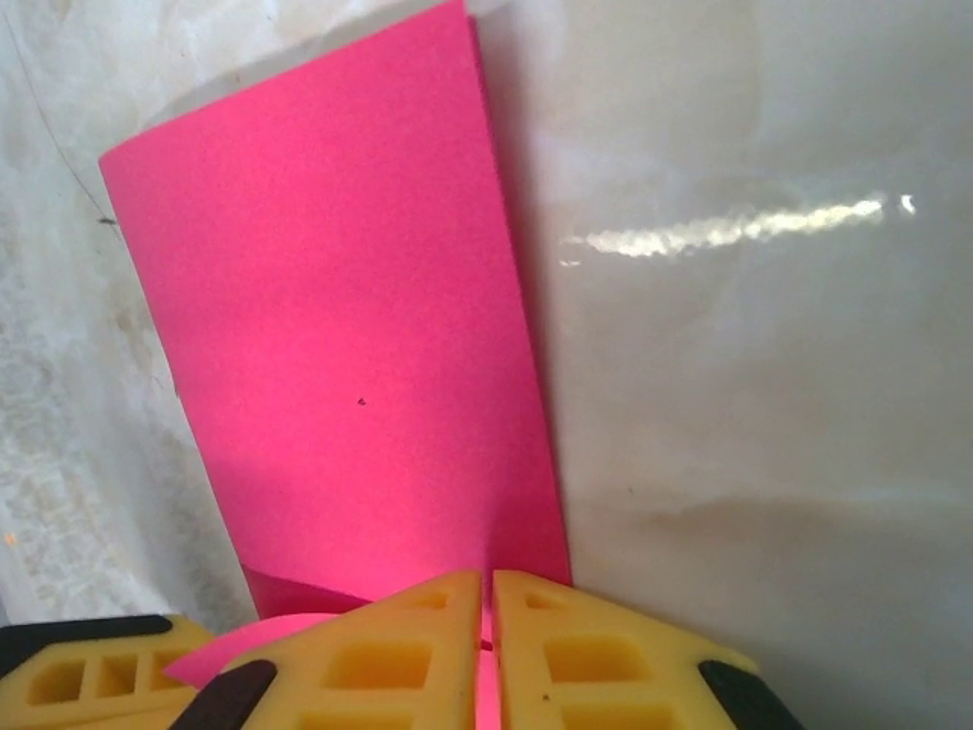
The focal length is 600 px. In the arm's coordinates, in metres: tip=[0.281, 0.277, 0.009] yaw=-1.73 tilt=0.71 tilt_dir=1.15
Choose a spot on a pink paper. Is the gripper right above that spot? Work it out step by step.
Pink paper: at (312, 221)
Spot straight below the gripper: (492, 596)
Error right in the image ≈ -0.032 m
Error up in the image ≈ 0.057 m
Image right, in the arm's axes = (cos(yaw), sin(yaw)) = (cos(-1.73), sin(-1.73)) = (-0.159, -0.987)
Image up, in the arm's axes = (-sin(yaw), cos(yaw)) = (0.987, -0.159)
Move = error right * image right + error up * image up = -0.032 * (-0.159, -0.987) + 0.057 * (0.987, -0.159) = (0.061, 0.023) m
Goal = tip + move = (0.281, 0.277) + (0.061, 0.023) = (0.342, 0.300) m
Distance to move = sqrt(0.061^2 + 0.023^2) = 0.065 m
Lined up (within 0.02 m)? 0.065 >= 0.02, so no
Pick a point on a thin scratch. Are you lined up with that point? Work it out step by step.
Thin scratch: at (58, 148)
Spot straight below the gripper: (492, 596)
Error right in the image ≈ -0.145 m
Error up in the image ≈ 0.074 m
Image right, in the arm's axes = (cos(yaw), sin(yaw)) = (cos(-1.73), sin(-1.73)) = (-0.159, -0.987)
Image up, in the arm's axes = (-sin(yaw), cos(yaw)) = (0.987, -0.159)
Move = error right * image right + error up * image up = -0.145 * (-0.159, -0.987) + 0.074 * (0.987, -0.159) = (0.096, 0.131) m
Goal = tip + move = (0.281, 0.277) + (0.096, 0.131) = (0.377, 0.408) m
Distance to move = sqrt(0.096^2 + 0.131^2) = 0.162 m
Lined up (within 0.02 m)? 0.162 >= 0.02, so no
